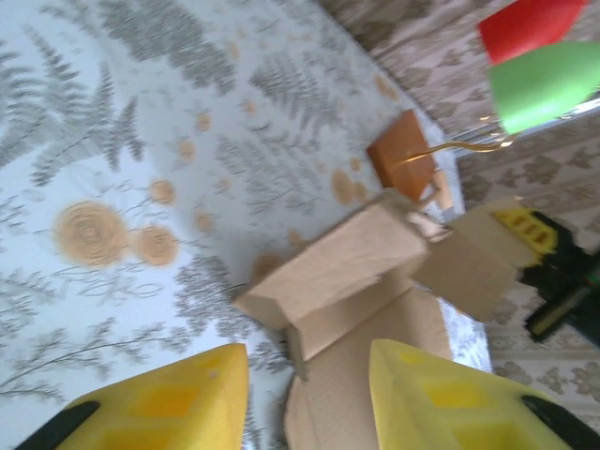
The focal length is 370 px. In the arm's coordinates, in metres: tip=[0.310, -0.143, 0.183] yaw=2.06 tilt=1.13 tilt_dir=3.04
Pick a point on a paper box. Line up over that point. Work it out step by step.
Paper box: pixel (357, 307)
Going straight down, the gripper lands at: (73, 371)
Gap right in the picture ≈ 0.272 m
Gap up in the picture ≈ 0.069 m
Picture right, in the arm's axes = (cos(yaw), sin(yaw)) = (cos(2.06), sin(2.06)) = (-0.470, 0.883)
Picture up, in the arm's axes = (-sin(yaw), cos(yaw)) = (-0.883, -0.470)
Move = gap right × picture right + gap up × picture up = 0.272 × (-0.470, 0.883) + 0.069 × (-0.883, -0.470) = (-0.189, 0.208) m
Target = tip + move = (0.310, -0.143) + (-0.189, 0.208) = (0.121, 0.065) m
Length of the move = √((-0.189)² + 0.208²) = 0.281 m
Lined up to begin with (within 0.02 m)? 0.281 ≥ 0.02, so no
